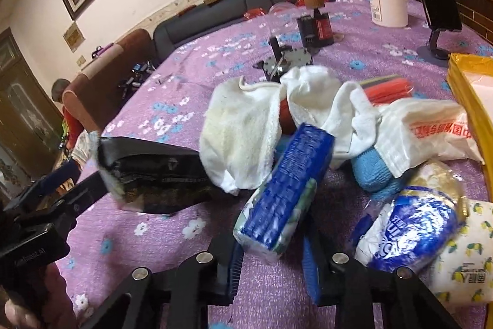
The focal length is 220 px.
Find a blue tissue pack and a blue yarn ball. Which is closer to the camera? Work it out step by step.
Blue tissue pack: at (289, 188), depth ≈ 9.9 cm
Blue yarn ball: at (374, 174), depth ≈ 12.2 cm
Comparison: 9.9 < 12.2
Answer: blue tissue pack
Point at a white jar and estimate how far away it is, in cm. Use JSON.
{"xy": [387, 1], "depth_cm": 29.7}
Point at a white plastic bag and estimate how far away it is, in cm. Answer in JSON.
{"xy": [430, 132], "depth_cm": 12.8}
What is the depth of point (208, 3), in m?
1.206
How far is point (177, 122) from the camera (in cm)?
31.7
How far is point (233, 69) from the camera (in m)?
0.374
